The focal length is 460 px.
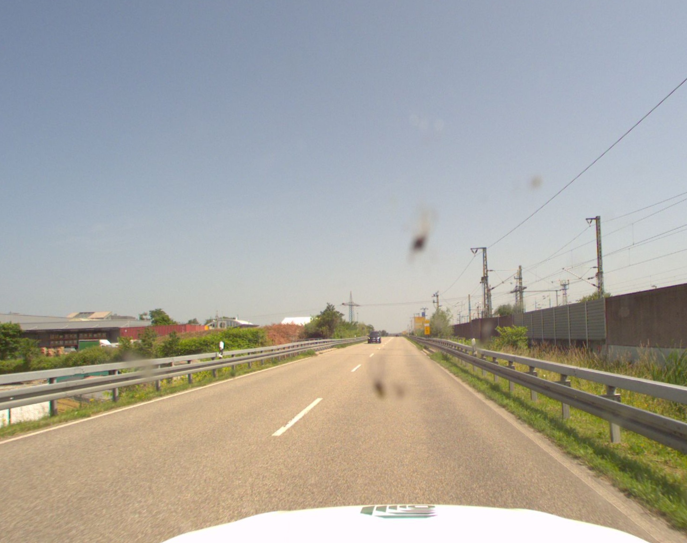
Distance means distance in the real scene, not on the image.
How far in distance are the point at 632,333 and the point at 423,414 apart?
47.0 ft

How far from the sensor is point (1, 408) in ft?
26.2

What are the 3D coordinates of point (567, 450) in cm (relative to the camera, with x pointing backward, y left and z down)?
(-523, -281, 219)

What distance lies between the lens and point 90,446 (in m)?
6.57

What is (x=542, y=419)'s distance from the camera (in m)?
6.89

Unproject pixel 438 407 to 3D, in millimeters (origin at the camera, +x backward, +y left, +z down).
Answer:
(-9087, -1995, 2766)

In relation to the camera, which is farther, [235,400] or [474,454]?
[235,400]

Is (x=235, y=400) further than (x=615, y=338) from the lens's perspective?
No

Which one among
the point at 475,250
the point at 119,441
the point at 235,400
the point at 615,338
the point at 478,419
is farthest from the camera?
the point at 475,250

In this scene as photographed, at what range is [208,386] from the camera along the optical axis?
46.3 feet

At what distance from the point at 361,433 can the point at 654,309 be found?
15.0m

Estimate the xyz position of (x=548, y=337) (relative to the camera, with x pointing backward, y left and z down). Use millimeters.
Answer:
(-28923, -13765, 4278)

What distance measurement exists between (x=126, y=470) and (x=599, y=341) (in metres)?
22.0

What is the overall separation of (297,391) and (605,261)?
45600 mm

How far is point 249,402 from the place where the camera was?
34.3 ft

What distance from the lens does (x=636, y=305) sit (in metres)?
17.7

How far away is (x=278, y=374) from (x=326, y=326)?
116 ft

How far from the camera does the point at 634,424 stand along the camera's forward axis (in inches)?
187

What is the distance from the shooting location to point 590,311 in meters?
22.4

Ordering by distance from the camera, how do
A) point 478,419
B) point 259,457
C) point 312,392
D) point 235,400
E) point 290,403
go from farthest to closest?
point 312,392, point 235,400, point 290,403, point 478,419, point 259,457

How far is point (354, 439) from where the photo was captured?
6444 millimetres

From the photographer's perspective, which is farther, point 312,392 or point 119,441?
point 312,392

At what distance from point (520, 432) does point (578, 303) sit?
20388 mm
